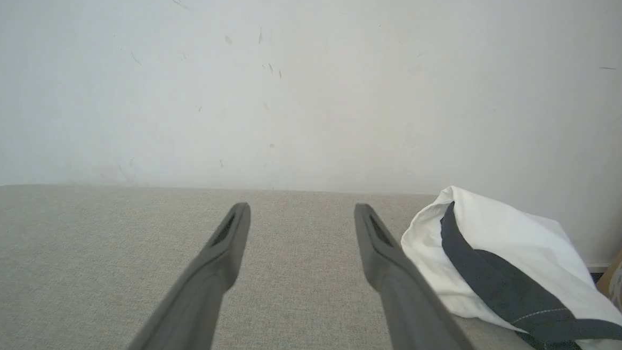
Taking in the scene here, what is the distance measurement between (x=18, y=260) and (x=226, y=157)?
0.381 meters

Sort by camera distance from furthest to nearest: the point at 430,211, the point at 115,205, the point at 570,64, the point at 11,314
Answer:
the point at 570,64
the point at 115,205
the point at 430,211
the point at 11,314

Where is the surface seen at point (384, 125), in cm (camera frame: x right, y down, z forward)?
(15.1, -10.3, 55.6)

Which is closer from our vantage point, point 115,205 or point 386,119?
point 115,205

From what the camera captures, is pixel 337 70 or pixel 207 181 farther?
pixel 207 181

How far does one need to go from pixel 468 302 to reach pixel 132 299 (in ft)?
1.032

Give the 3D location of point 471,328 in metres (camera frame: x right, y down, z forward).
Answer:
(0.144, 0.138, 0.234)

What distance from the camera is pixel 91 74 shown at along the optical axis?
0.532m

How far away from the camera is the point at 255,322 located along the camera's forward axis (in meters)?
0.228

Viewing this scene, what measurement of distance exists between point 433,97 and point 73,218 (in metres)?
0.648

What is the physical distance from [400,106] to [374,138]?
0.082 m

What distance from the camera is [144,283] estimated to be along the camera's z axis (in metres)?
0.259

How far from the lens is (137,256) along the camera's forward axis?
11.52 inches

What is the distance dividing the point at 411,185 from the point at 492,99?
0.770 feet

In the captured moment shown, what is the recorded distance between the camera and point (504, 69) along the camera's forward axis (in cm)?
49.5

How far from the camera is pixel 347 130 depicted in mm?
565

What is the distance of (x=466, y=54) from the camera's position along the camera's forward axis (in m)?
0.488

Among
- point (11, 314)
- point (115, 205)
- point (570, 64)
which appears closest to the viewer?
point (11, 314)

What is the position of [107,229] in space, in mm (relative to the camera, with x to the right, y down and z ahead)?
(-275, 74, 341)

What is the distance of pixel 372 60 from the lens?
1.644ft

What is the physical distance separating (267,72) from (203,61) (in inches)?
5.10

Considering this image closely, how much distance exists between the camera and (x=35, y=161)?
63.8 centimetres
